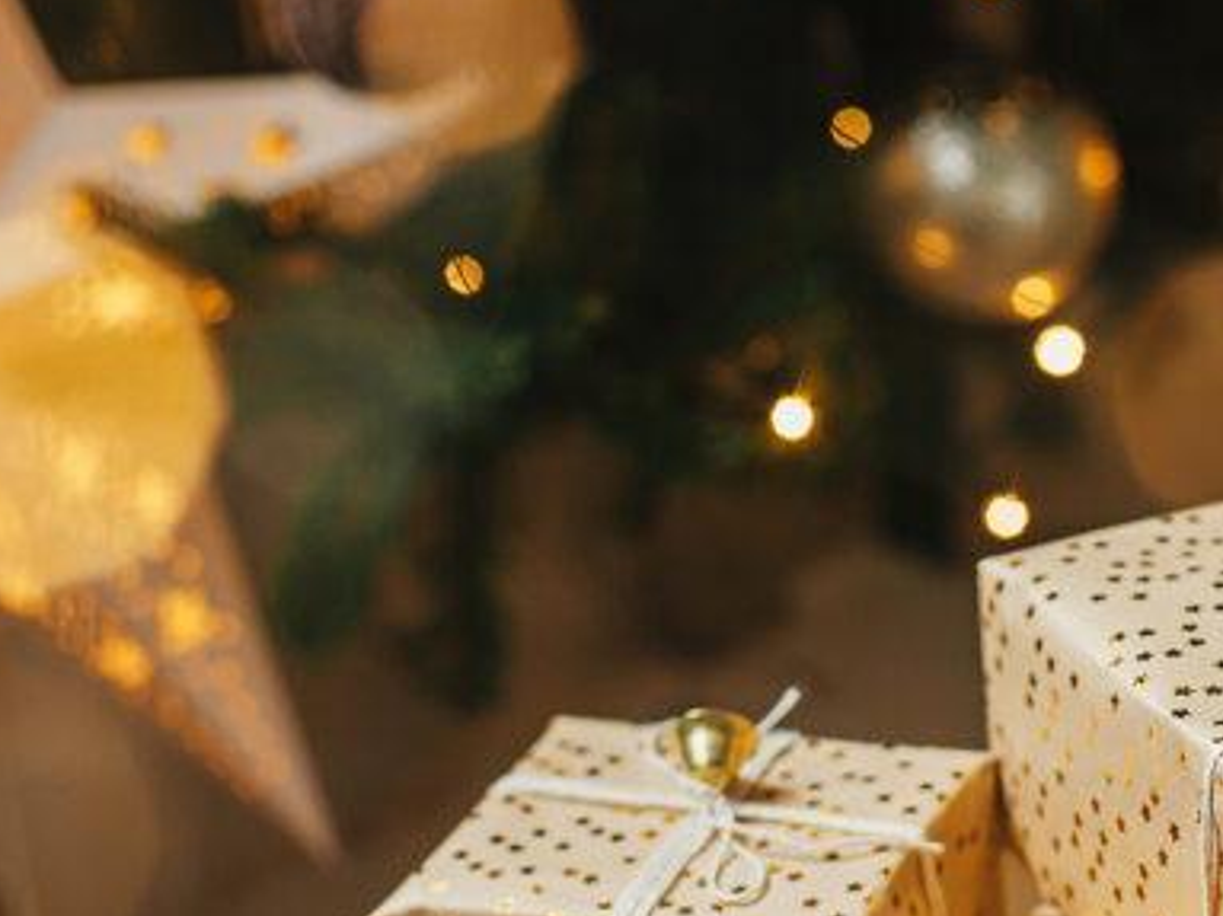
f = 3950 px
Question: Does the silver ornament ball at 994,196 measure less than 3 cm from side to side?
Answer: No

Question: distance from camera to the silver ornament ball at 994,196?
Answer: Around 117.4 cm

